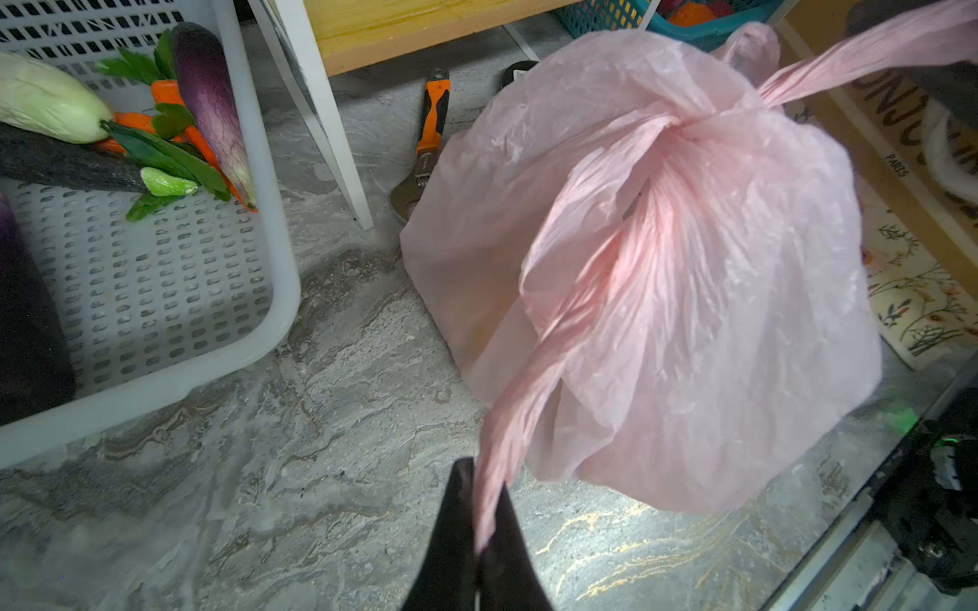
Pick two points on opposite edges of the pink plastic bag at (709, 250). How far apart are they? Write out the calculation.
Physical size ≈ 16.3 cm
Opposite edges: (676, 42), (750, 497)
Apparent size = √((750 − 676)² + (497 − 42)²) = 461 px
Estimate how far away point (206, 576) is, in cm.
22.3
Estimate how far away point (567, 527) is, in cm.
26.2
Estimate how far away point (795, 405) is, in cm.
11.7
